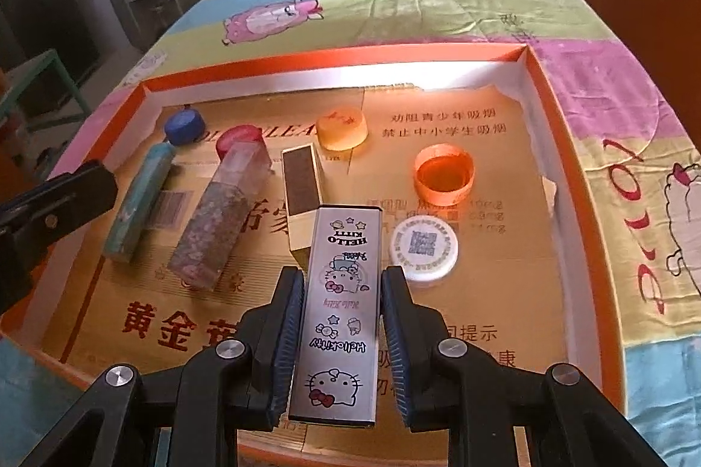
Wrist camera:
Which side of the white Hello Kitty lighter, left or right from the camera's view, can a gripper come in from sideways with no risk of bumping the orange cap near (443, 169)?
left

A robot reported the white Hello Kitty lighter as the less distant object compared with the orange cap near (443, 169). Was that report accurate?
yes

If the white Hello Kitty lighter and the orange cap near (443, 169) were swept leftward together in the camera's view, which of the orange cap near (443, 169) or the white Hello Kitty lighter would be at the back, liable to be bumped from behind?
the orange cap

In a top-to-bottom list of what's in the photo, would the orange cap near (443, 169) be placed ahead of the white Hello Kitty lighter?
yes

